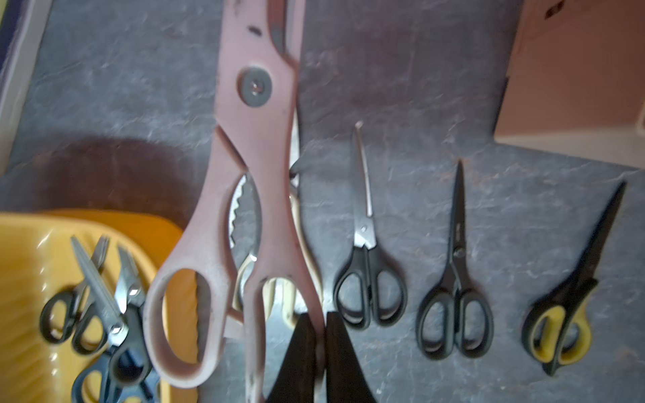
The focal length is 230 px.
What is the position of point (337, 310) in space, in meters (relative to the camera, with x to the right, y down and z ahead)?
(0.018, 0.099, 0.215)

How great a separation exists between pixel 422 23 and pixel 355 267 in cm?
19.9

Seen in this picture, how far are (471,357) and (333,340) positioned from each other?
0.736 ft

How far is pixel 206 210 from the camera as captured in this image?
0.258 ft

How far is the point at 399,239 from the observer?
0.689 feet

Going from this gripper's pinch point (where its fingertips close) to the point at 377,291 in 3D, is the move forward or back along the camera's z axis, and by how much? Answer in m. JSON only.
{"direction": "forward", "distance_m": 0.113}

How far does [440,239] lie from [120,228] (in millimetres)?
249

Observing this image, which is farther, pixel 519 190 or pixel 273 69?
pixel 519 190

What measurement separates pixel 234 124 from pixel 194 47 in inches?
6.42

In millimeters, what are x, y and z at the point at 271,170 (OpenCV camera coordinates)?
(-16, -9, 75)

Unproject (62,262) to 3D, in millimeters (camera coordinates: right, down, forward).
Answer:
(-232, 54, 204)

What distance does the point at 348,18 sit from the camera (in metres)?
0.182

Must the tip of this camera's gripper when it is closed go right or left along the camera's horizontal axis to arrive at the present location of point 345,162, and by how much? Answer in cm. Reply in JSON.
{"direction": "right", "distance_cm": 2.3}

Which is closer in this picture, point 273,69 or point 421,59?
point 273,69

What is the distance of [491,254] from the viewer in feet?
0.701

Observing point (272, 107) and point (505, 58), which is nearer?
point (272, 107)

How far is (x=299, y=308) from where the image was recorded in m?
0.217

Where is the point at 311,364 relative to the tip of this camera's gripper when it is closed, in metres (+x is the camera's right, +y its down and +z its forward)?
(-0.003, -0.003, -0.026)

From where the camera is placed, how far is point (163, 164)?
7.73 inches

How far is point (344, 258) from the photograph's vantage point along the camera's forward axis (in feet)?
0.694

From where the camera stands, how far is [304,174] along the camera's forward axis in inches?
7.85

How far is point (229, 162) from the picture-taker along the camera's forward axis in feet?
0.245

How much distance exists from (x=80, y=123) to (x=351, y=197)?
0.783ft

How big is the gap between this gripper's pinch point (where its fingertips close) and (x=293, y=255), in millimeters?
35

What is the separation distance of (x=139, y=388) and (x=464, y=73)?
1.256ft
